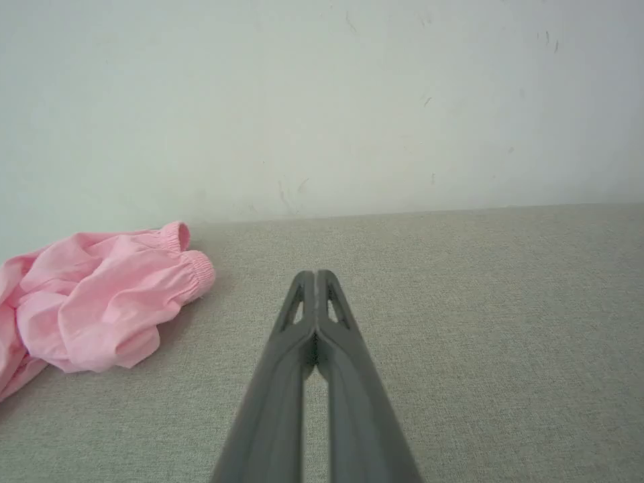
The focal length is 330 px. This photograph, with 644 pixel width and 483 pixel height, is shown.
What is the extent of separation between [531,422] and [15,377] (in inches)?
15.08

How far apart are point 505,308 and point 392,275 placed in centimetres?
10.5

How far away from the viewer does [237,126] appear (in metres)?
0.52

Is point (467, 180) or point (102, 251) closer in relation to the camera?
point (102, 251)

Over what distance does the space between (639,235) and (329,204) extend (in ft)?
1.45

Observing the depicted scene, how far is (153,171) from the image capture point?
22.49 inches

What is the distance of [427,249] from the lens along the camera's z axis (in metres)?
0.37

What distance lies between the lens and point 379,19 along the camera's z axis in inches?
16.92

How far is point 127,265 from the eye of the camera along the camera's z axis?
0.28 meters

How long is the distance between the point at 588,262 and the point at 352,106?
14.53 inches

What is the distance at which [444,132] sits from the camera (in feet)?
1.74

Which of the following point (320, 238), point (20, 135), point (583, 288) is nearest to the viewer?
point (583, 288)

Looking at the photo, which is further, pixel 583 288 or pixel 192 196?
pixel 192 196

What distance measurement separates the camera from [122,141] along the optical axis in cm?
53.6

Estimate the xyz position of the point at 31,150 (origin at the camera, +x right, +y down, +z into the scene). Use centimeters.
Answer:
(-49.4, -15.4, 54.1)

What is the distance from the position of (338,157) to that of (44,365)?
460 millimetres

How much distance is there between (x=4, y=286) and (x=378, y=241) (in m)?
0.35

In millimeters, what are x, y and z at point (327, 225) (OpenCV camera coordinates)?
(6, -21, 448)

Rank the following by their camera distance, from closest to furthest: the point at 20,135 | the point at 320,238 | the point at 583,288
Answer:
1. the point at 583,288
2. the point at 320,238
3. the point at 20,135

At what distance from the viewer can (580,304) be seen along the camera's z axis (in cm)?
28.4

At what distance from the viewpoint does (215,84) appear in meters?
0.48

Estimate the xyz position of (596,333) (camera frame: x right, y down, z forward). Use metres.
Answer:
(0.222, 0.075, 0.257)
